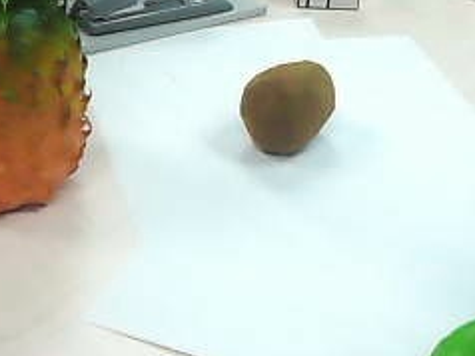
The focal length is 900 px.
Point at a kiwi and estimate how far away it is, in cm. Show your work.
Pixel: (290, 101)
Edge pixels: (248, 128), (332, 86)
Size in pixels = √((332 − 248)² + (128 − 86)²) = 94 px
True size ≈ 6.3 cm
Depth = focal length × true size / size in pixels = 900 × 6.3 / 94 = 60.3 cm
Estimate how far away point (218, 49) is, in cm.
73.0
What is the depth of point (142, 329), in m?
0.462
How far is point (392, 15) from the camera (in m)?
0.829
